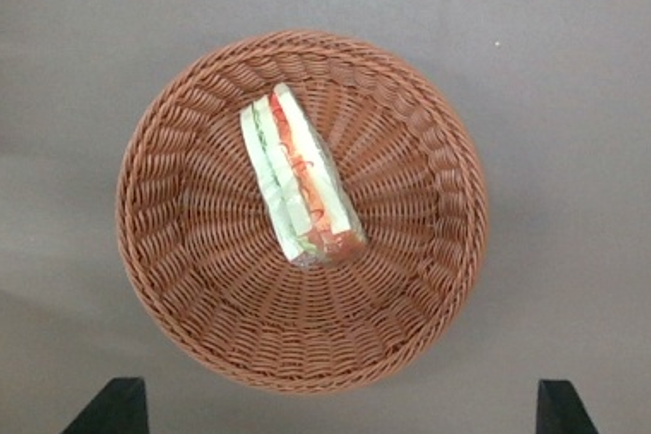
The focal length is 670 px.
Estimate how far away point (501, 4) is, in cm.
55.8
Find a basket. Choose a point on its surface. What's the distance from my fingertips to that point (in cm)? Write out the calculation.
Where the fingertips would meet: at (347, 390), depth ≈ 16.3 cm
Basket: at (187, 270), depth ≈ 56.6 cm
Forward = object depth - fingertip depth = 56.6 - 16.3 = 40.3 cm
Right of the fingertips ≈ -16.6 cm
Down from the fingertips ≈ 2.7 cm
Total distance = √(forward² + right² + down²) = √(40.3² + (-16.6)² + 2.7²) = 43.7 cm
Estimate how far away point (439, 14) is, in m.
0.557
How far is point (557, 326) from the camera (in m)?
0.607
